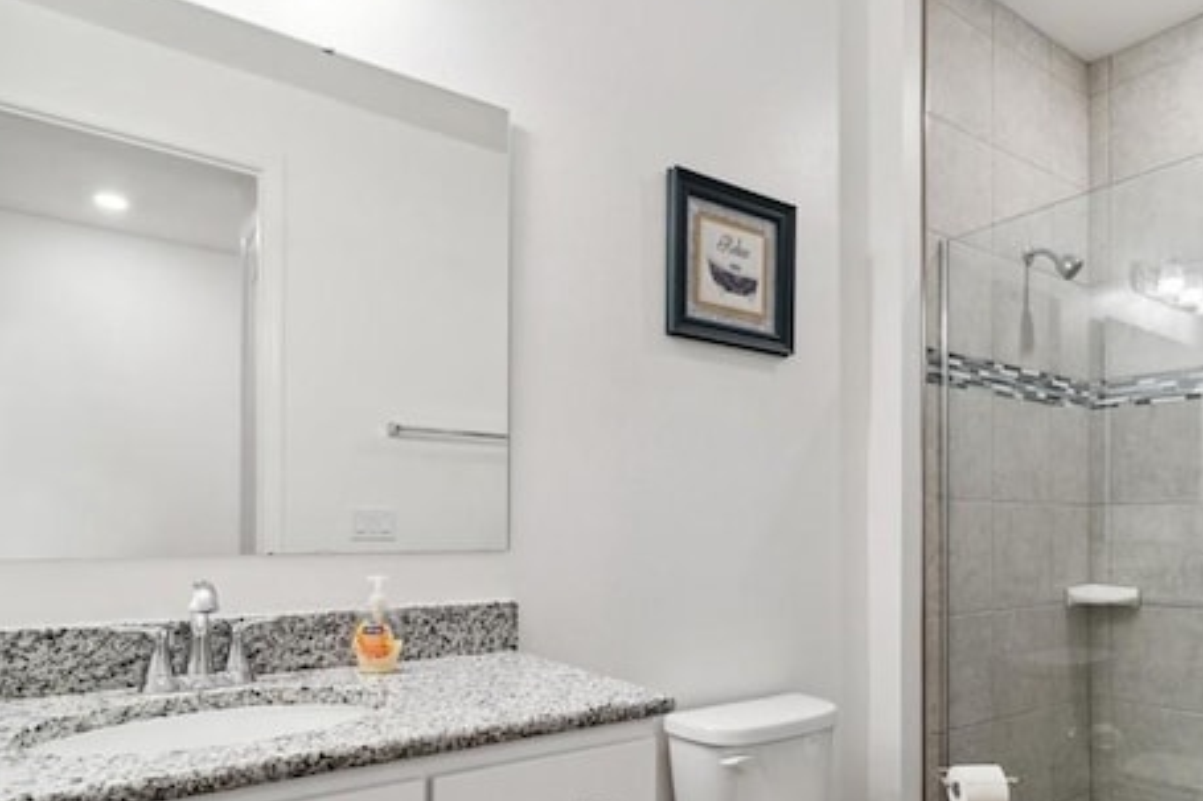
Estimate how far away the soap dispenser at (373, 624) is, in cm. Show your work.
Endpoints: (370, 576), (392, 672)
Actual span: about 16.0 cm
Apparent span = sqrt((392 - 370)^2 + (672 - 576)^2) = 98 px
Focal length: about 830 px
Depth = focal length * actual span / apparent span = 830 * 16.0 / 98 = 135.5 cm
